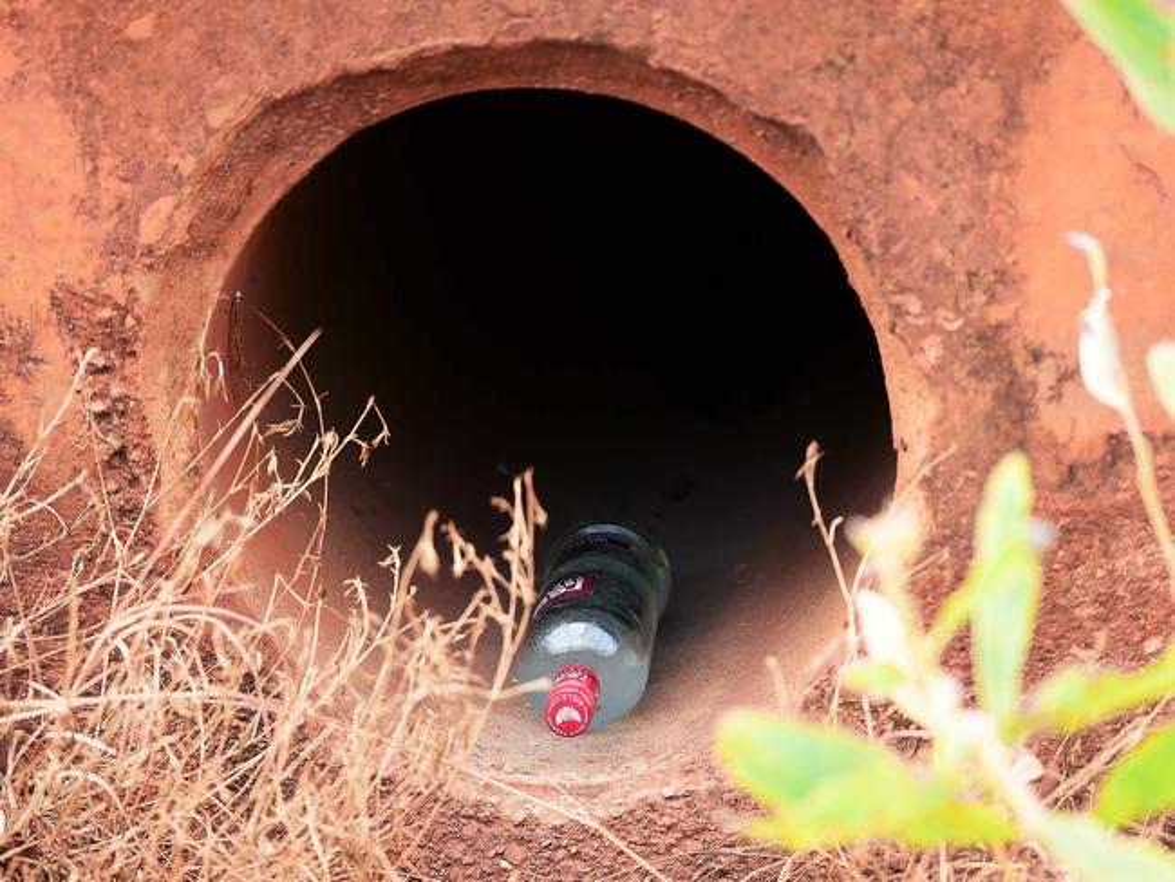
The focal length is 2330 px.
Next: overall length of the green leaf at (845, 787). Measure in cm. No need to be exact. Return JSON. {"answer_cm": 10}
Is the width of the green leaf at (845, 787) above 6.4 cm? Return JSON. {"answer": false}
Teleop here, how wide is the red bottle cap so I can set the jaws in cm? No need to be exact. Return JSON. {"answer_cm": 3}
